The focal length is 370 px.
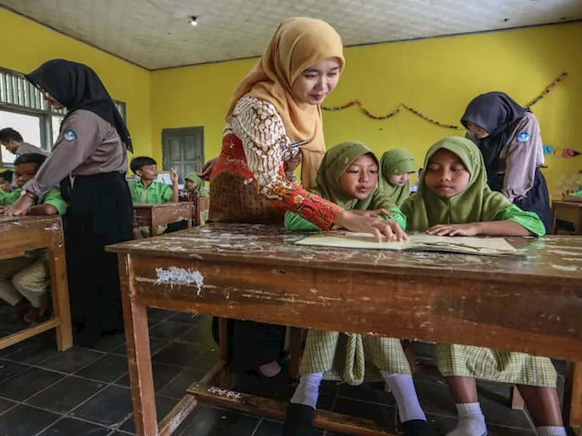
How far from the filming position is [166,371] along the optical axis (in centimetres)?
168

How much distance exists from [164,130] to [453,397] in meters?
6.89

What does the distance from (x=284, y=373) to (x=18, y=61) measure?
523 cm

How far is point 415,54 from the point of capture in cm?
572

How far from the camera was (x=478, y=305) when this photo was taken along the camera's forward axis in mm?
694

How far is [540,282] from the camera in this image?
651 mm

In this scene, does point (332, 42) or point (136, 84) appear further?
point (136, 84)

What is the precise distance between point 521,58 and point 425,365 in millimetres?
5482

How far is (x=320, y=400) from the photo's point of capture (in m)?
1.48

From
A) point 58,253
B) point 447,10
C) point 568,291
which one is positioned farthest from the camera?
point 447,10

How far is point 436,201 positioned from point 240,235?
728 mm

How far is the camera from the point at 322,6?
15.5ft

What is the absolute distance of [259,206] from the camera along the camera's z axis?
136 centimetres

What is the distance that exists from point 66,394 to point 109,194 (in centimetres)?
101

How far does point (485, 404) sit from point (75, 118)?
7.23 feet

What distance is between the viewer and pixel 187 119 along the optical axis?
684cm

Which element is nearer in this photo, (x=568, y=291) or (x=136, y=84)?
(x=568, y=291)

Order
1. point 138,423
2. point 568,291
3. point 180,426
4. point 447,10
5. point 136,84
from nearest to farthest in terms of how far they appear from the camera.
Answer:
point 568,291 → point 138,423 → point 180,426 → point 447,10 → point 136,84

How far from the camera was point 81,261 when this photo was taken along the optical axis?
198cm

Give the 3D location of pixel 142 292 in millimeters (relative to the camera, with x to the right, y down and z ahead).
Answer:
(-375, 186, 904)

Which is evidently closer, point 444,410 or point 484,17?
point 444,410

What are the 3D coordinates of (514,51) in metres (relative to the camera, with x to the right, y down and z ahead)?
(3.08, -2.31, 5.36)

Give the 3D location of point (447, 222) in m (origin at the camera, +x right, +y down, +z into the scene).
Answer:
(0.54, 0.02, 1.32)
